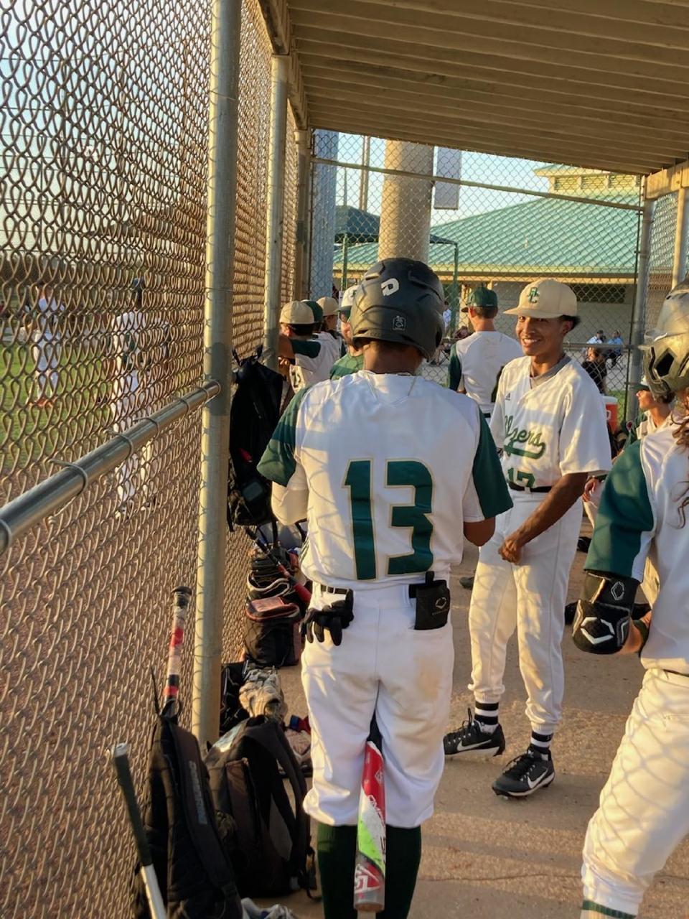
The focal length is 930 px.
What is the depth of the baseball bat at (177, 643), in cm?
261.1
